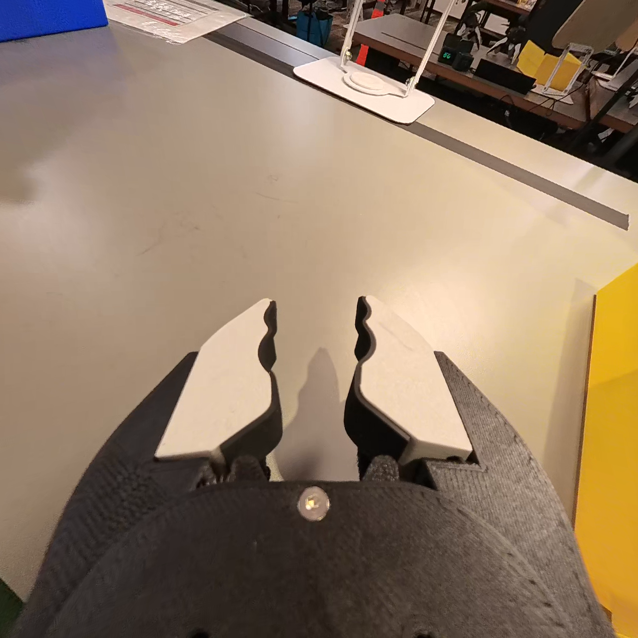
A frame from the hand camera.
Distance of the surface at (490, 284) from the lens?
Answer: 25.9 cm.
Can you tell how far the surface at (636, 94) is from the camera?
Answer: 121.2 cm.
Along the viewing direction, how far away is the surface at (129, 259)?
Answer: 20.6 cm.
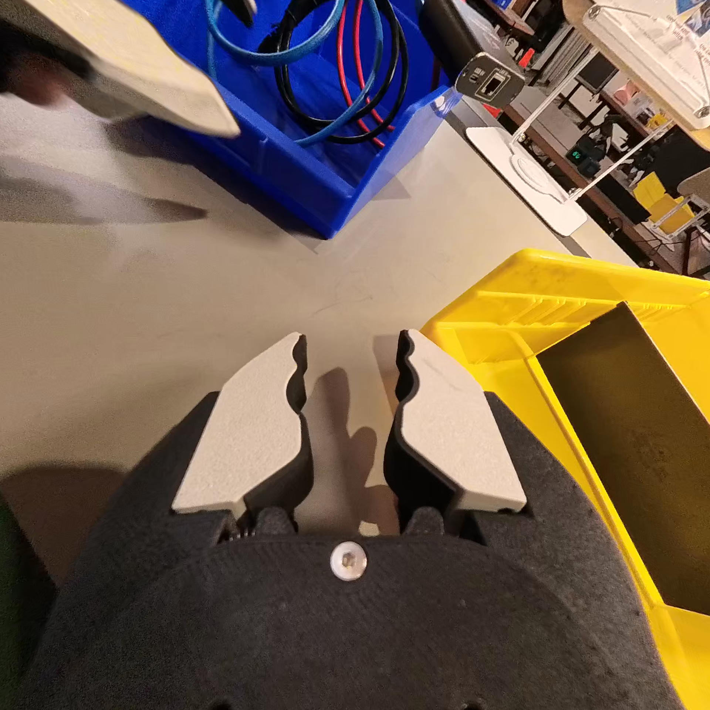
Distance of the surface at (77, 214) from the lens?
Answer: 16.2 cm.
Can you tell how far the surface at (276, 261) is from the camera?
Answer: 20.4 cm.
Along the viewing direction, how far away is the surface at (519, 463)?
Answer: 7.0 cm.
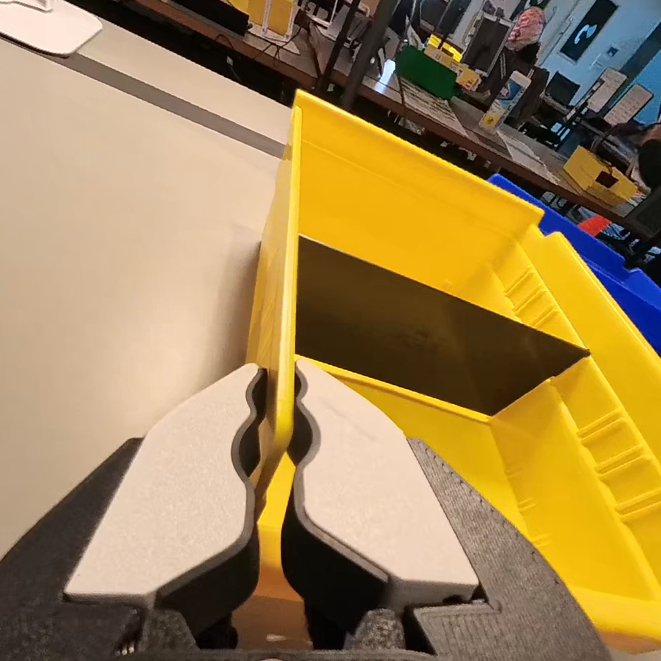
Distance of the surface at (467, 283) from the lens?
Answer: 38.9 cm.
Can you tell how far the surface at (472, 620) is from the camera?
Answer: 5.7 cm.
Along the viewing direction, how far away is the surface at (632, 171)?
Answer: 246.7 cm.
